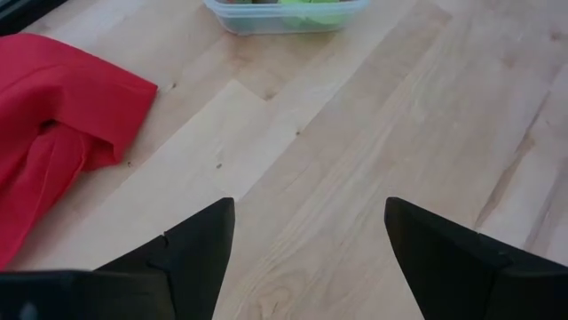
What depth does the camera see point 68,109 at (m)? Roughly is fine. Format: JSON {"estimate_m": 0.23}
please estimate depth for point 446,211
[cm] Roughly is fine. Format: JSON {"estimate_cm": 28}
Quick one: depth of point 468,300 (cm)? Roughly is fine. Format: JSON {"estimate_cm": 7}
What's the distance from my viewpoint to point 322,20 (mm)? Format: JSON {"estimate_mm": 298}
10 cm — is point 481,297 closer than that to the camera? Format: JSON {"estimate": true}
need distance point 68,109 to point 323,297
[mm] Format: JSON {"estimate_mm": 264}
